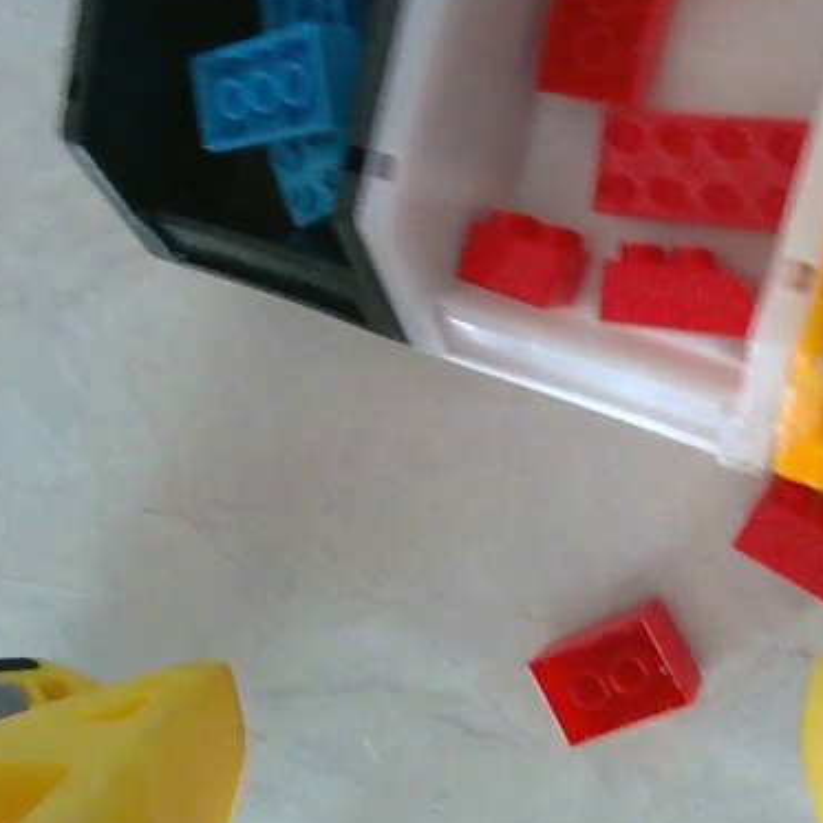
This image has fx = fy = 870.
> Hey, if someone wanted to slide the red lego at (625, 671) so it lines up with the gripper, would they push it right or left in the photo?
Left
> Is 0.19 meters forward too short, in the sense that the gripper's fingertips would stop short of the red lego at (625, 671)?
No
